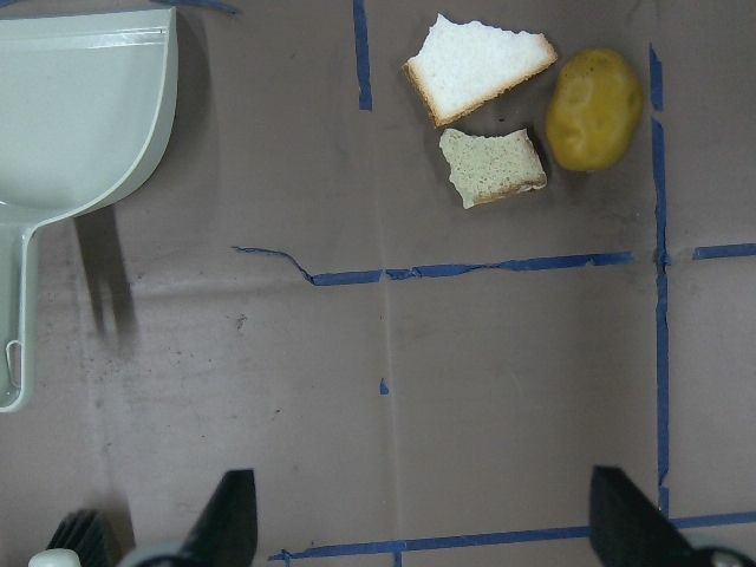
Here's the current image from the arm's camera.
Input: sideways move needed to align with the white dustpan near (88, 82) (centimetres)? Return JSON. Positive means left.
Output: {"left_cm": 24.7}
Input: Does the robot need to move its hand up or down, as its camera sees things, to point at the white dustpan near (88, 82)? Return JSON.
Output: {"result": "up"}
